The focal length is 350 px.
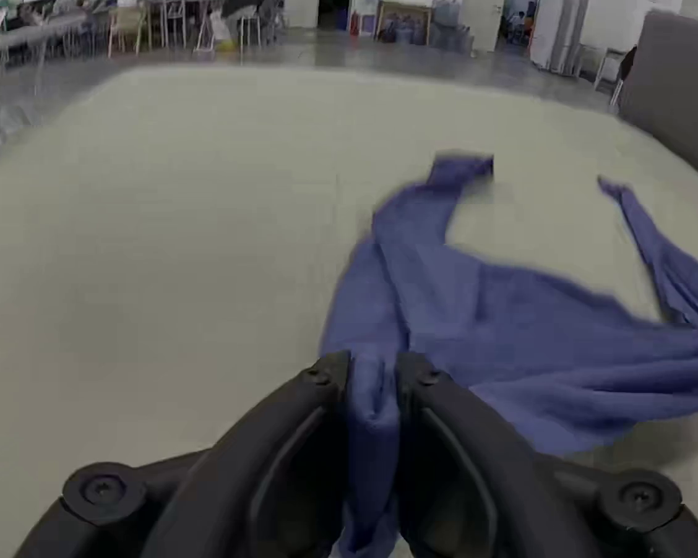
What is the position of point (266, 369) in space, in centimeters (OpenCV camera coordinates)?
(-6.6, 7.3, 27.4)

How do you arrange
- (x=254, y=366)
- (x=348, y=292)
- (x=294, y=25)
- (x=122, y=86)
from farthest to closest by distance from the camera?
(x=294, y=25)
(x=122, y=86)
(x=348, y=292)
(x=254, y=366)

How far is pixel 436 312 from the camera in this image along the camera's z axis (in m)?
0.305

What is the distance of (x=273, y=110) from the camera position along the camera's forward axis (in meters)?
0.694

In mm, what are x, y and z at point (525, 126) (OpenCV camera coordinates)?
(457, -379, 766)

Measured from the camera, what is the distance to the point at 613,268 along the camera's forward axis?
38.0 cm

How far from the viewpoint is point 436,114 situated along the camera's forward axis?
74.7 centimetres

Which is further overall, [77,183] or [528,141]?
[528,141]

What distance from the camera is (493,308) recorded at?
0.313 metres

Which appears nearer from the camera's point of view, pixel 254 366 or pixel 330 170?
pixel 254 366

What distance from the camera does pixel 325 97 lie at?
2.574 feet

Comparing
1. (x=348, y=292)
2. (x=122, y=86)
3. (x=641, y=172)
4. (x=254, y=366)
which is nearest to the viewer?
(x=254, y=366)

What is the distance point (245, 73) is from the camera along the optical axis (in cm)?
93.0

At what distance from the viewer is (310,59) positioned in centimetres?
361.5

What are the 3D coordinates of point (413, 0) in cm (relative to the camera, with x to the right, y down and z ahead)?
(117.3, -522.3, 511.0)

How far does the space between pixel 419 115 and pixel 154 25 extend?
5.415 meters

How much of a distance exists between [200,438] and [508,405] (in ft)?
0.664

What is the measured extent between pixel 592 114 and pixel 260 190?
1.262 m

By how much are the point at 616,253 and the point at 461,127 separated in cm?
45.3

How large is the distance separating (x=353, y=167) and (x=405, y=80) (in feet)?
2.240

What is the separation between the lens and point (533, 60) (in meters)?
5.392

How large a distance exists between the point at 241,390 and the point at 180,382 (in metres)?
0.050

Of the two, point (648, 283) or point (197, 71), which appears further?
point (197, 71)
